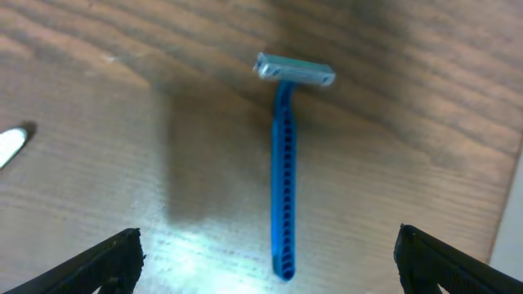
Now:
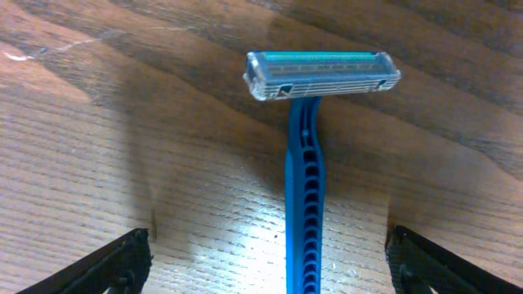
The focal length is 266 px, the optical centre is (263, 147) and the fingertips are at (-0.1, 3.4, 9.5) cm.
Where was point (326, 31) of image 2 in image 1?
[295, 55]
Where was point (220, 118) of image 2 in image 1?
[232, 101]
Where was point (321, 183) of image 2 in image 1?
[293, 138]
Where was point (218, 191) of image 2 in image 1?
[228, 150]
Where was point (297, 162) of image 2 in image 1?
[279, 125]
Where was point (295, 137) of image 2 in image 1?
[278, 110]
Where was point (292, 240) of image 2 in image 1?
[275, 184]
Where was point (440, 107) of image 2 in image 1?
[359, 99]
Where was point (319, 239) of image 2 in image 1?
[293, 186]
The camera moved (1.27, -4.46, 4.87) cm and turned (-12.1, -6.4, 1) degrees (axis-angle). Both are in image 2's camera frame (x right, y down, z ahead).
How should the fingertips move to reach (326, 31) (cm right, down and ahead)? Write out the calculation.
Same point in image 1: (295, 55)
Lens distortion: small
Without the rotation = (295, 55) rotated by (12.1, 6.4, -1) degrees = (329, -18)
Shift in y = -18 - 31 = -49 px
Pixels from centre = -18 - 147 = -165 px
Depth = (focal length · move down - pixels from centre · move ahead) / shift = (266 · (-4.46) - (-165) · 4.87) / (-49) = (-1186.36 - (-803.55)) / (-49) = -382.81 / (-49) = 7.8 cm
Right of the camera = (x - centre x) · depth / focal length = (326 - 263) · 7.8 / 266 = 1.8 cm
Down from the camera = (y - centre y) · depth / focal length = (31 - 147) · 7.8 / 266 = -3.4 cm
From the fingertips = (right, down, depth) - fingertips = (1.8, -3.4, 7.8) - (-0.1, 3.4, 9.5) = (1.9, -6.8, -1.7) cm
Would closing now pinch that exact spot? no
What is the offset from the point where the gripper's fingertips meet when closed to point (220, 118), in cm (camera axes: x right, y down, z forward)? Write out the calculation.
Same point in image 1: (232, 101)
Lens distortion: small
Without the rotation = (232, 101) rotated by (12.1, 6.4, -1) degrees = (260, 41)
Shift in y = 41 - 118 = -77 px
Pixels from centre = 41 - 147 = -106 px
Depth = (focal length · move down - pixels from centre · move ahead) / shift = (266 · (-4.46) - (-106) · 4.87) / (-77) = (-1186.36 - (-516.22)) / (-77) = -670.14 / (-77) = 8.7 cm
Right of the camera = (x - centre x) · depth / focal length = (220 - 263) · 8.7 / 266 = -1.4 cm
Down from the camera = (y - centre y) · depth / focal length = (118 - 147) · 8.7 / 266 = -0.9 cm
From the fingertips = (right, down, depth) - fingertips = (-1.4, -0.9, 8.7) - (-0.1, 3.4, 9.5) = (-1.3, -4.3, -0.8) cm
Would closing now pinch that exact spot? no
